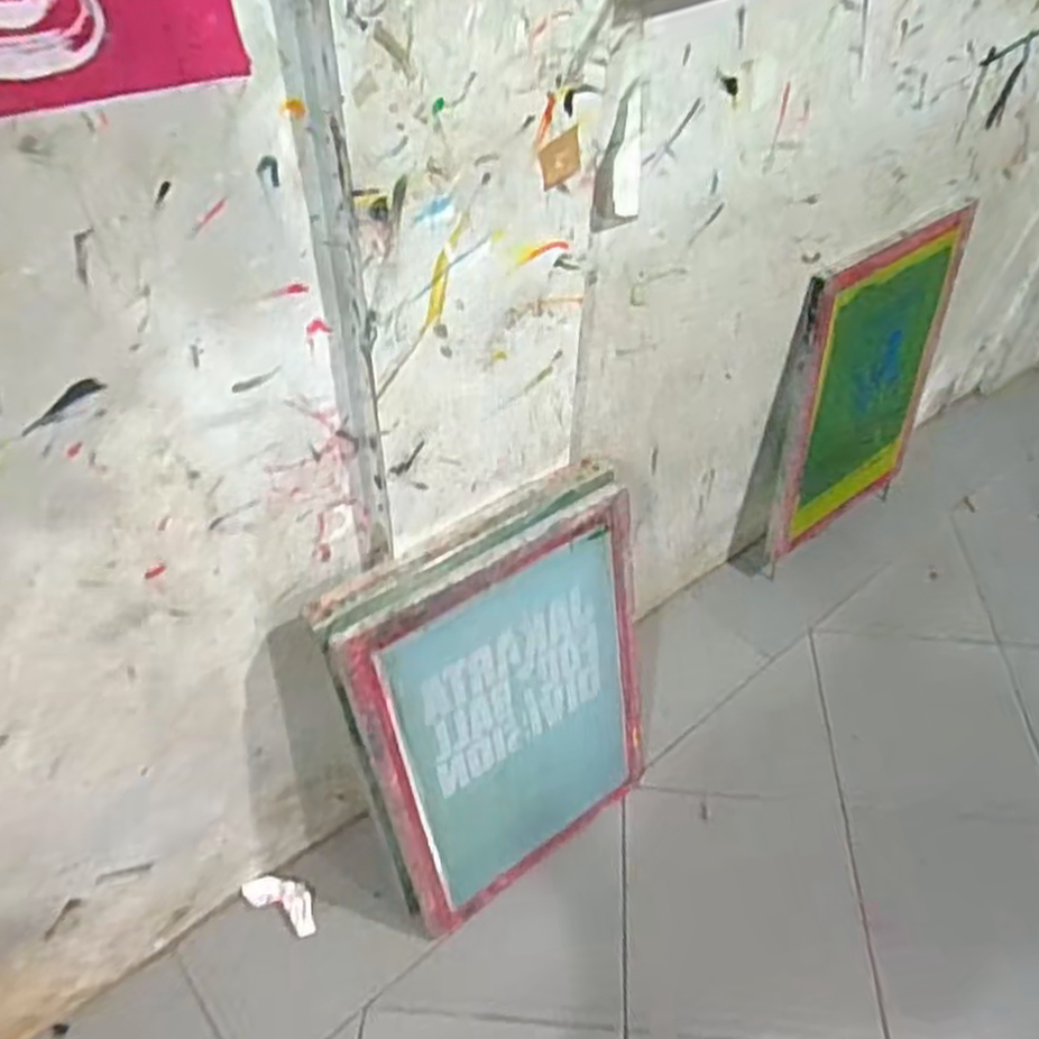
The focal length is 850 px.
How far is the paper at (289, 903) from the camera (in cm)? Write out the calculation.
Edge pixels: (243, 883), (316, 931)
Actual size ≈ 14.5 cm
Apparent size = √((316 - 243)² + (931 - 883)²) = 87 px
Depth = focal length · actual size / apparent size = 850 · 14.5 / 87 = 141.7 cm
